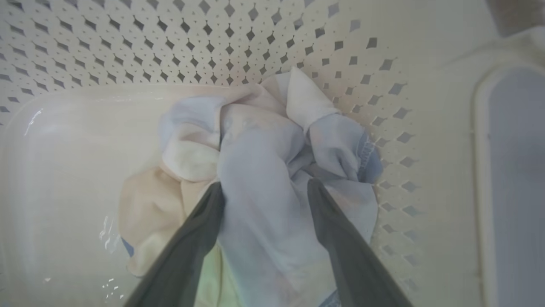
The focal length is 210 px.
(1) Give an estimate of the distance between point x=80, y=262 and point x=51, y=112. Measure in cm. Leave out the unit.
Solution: 12.0
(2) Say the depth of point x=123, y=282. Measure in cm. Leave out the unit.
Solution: 15.1
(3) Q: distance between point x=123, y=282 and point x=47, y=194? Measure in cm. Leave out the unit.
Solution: 9.2
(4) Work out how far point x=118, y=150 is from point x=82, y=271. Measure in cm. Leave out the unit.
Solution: 9.6
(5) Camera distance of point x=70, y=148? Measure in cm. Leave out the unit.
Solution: 16.0
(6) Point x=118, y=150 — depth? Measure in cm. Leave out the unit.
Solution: 16.7
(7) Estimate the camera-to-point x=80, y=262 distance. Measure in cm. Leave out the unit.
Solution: 15.1
